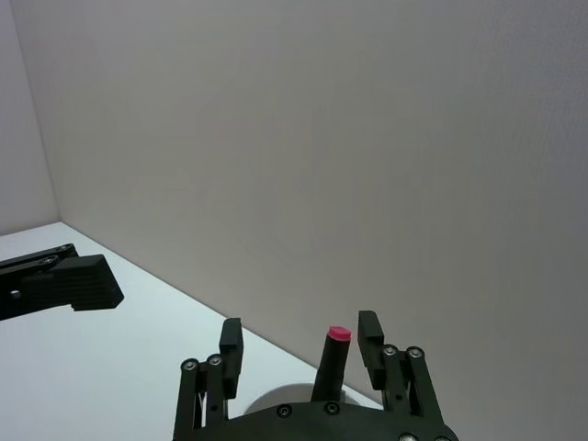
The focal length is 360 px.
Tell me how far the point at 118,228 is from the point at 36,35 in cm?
34.7

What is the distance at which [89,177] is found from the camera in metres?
0.632

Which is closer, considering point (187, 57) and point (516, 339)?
point (516, 339)

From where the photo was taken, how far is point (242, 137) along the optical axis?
38.2cm

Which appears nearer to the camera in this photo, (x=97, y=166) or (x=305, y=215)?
(x=305, y=215)

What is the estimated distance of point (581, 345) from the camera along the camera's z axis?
0.243m

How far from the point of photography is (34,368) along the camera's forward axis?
0.396 meters

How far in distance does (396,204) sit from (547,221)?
103mm

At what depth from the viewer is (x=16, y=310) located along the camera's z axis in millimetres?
132

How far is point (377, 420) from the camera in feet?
0.320

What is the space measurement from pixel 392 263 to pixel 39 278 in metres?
0.259

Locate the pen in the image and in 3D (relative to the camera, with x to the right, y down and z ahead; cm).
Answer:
[331, 363], at (2.4, 8.7, 22.0)

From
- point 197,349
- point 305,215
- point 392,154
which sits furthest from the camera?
point 197,349

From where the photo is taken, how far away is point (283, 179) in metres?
0.364

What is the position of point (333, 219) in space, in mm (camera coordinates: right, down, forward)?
(39, -2, 341)

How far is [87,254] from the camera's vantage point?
63.3 cm

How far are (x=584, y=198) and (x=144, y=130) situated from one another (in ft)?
1.552

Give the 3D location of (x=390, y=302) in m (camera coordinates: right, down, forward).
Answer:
(0.090, 0.075, 0.329)
